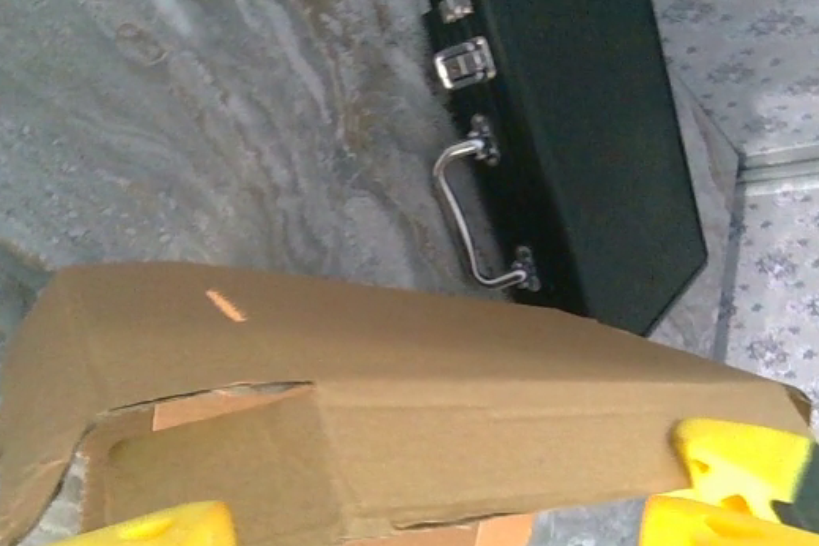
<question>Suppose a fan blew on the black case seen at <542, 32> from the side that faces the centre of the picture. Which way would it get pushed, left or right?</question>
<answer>right</answer>
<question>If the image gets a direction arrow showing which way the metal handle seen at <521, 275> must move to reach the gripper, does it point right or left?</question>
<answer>left</answer>
